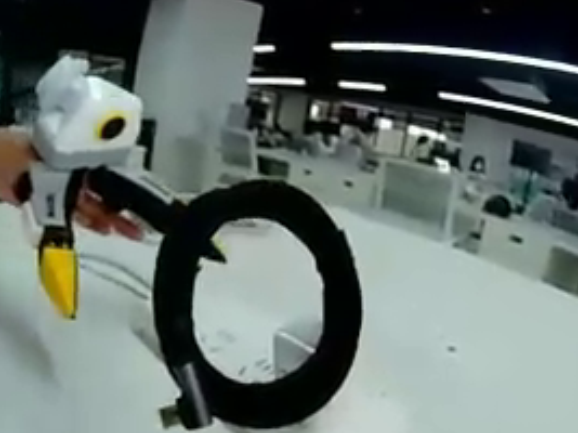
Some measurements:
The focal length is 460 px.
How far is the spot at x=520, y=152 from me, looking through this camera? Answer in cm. 479.6 centimeters
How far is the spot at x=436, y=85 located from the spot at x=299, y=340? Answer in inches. 211.4 inches
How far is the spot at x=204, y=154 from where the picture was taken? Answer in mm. 4968 millimeters
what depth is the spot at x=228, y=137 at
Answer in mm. 3750 millimeters
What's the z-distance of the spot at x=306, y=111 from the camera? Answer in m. 5.566 meters
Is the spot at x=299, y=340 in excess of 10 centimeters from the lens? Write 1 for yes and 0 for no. 1
